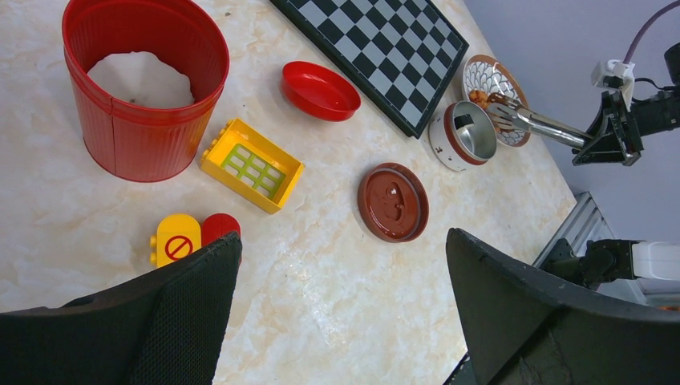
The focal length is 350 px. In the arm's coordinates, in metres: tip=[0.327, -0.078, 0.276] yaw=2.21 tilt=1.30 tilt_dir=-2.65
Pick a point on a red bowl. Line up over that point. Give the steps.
Red bowl: pixel (317, 82)
Spot straight below the gripper: (227, 294)
Offset right in the image ≈ 0.084 m
Offset up in the image ≈ 0.298 m
Image right, in the arm's axes = (cos(yaw), sin(yaw)) = (cos(2.21), sin(2.21)) = (-0.597, 0.803)
Image up, in the arm's axes = (-sin(yaw), cos(yaw)) = (-0.803, -0.597)
Move = offset right * image right + offset up * image up = 0.084 * (-0.597, 0.803) + 0.298 * (-0.803, -0.597) = (-0.289, -0.110) m
Target = tip + move = (0.327, -0.078) + (-0.289, -0.110) = (0.038, -0.188) m
Distance to move = sqrt((-0.289)^2 + (-0.110)^2) = 0.309 m
Lined up before moving (within 0.02 m)? 0.309 >= 0.02, so no
